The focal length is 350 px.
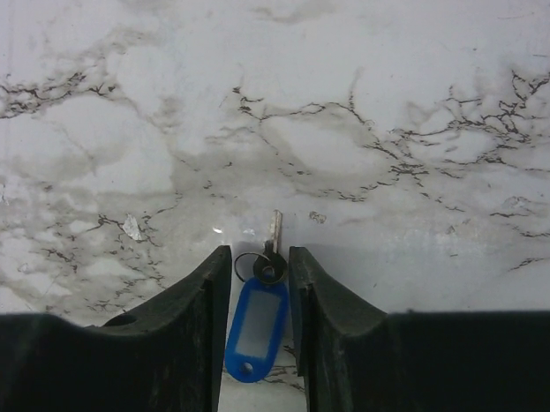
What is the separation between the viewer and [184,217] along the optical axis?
0.542 feet

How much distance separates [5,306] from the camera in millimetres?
182

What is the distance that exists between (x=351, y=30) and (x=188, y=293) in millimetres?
132

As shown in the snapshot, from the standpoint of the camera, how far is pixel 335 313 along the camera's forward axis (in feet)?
0.25

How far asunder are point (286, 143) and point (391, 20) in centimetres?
7.0

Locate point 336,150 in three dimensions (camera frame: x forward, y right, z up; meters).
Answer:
(0.154, 0.027, 0.024)

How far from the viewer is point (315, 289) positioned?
94 millimetres

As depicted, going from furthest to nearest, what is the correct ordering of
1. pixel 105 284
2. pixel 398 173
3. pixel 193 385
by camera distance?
pixel 105 284, pixel 398 173, pixel 193 385

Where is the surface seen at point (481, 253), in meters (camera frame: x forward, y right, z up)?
(0.141, 0.085, -0.020)

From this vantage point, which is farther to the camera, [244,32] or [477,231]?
[244,32]

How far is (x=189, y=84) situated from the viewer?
168 millimetres

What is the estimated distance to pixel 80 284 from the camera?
17.4cm

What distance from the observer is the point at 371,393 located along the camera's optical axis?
0.128 ft

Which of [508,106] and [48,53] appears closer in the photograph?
[508,106]

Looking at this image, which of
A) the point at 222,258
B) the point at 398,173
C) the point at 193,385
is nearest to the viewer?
the point at 193,385

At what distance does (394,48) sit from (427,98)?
2.6 cm

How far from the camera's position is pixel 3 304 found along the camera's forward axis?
0.18 meters

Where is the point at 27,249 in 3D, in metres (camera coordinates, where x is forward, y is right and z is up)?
(0.181, -0.130, -0.023)

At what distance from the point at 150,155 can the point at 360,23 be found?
11.5cm

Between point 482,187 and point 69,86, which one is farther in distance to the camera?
point 69,86

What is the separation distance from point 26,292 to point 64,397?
0.18 metres

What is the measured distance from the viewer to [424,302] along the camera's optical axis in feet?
0.47
